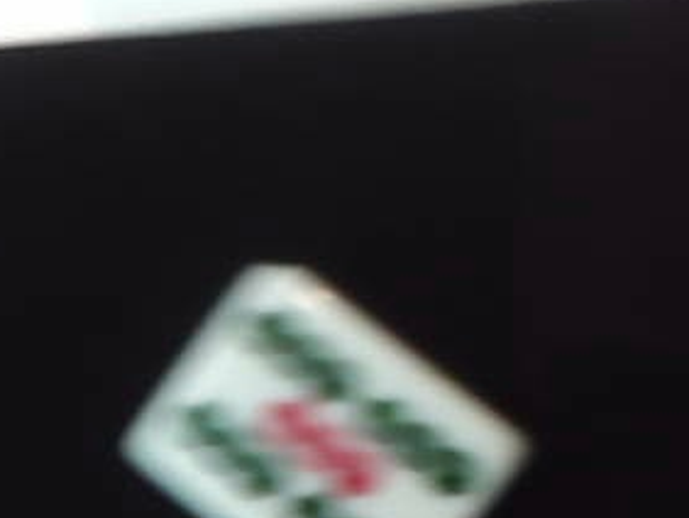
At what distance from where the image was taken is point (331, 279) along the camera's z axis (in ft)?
0.57

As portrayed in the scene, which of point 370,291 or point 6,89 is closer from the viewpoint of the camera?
point 370,291

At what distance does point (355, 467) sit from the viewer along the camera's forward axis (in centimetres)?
14.8

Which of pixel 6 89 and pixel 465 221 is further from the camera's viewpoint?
pixel 6 89

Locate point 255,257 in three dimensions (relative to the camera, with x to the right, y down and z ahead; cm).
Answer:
(-1.4, 0.0, 17.8)

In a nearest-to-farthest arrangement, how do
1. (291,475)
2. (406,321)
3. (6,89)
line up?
(291,475) < (406,321) < (6,89)

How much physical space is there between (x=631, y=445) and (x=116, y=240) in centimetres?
8.8

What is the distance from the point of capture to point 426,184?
0.18m

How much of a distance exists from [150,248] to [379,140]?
41 mm

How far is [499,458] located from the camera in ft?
0.47

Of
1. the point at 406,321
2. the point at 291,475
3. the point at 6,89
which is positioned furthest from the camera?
the point at 6,89

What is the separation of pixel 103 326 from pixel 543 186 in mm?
74

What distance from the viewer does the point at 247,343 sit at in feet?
0.51

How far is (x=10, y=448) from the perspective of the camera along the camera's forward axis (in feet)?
0.59

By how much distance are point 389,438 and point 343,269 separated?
0.118ft

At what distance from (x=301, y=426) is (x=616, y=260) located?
0.180 ft

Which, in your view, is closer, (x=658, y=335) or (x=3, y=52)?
(x=658, y=335)

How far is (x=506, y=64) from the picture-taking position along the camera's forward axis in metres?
0.18

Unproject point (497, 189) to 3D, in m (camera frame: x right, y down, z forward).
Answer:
(0.024, -0.011, 0.173)

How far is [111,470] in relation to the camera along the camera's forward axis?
0.18 metres

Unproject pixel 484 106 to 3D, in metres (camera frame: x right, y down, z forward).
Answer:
(0.022, -0.024, 0.177)

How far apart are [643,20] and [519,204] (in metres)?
0.03

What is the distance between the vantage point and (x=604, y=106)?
17.3 centimetres
